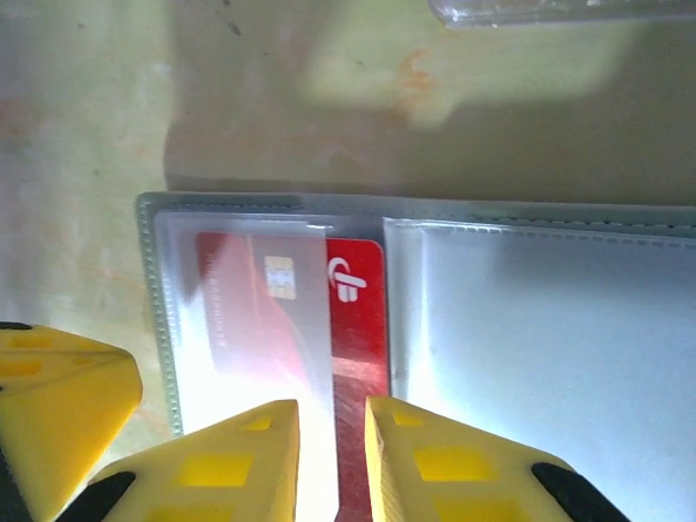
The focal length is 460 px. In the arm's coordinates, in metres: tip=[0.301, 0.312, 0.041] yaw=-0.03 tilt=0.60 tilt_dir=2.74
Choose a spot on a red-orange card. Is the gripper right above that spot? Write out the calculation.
Red-orange card: pixel (355, 310)
Where the gripper would land: (373, 380)
Error right in the picture ≈ -0.005 m
Error up in the picture ≈ 0.017 m
Picture right, in the arm's axes = (cos(yaw), sin(yaw)) = (cos(-0.03), sin(-0.03)) = (1.000, -0.030)
Picture up, in the arm's axes = (-sin(yaw), cos(yaw)) = (0.030, 1.000)
Move = error right × picture right + error up × picture up = -0.005 × (1.000, -0.030) + 0.017 × (0.030, 1.000) = (-0.004, 0.017) m
Goal = tip + move = (0.301, 0.312) + (-0.004, 0.017) = (0.297, 0.329) m
Length of the move = √((-0.004)² + 0.017²) = 0.017 m
Lined up (within 0.02 m)? 0.017 < 0.02, so yes
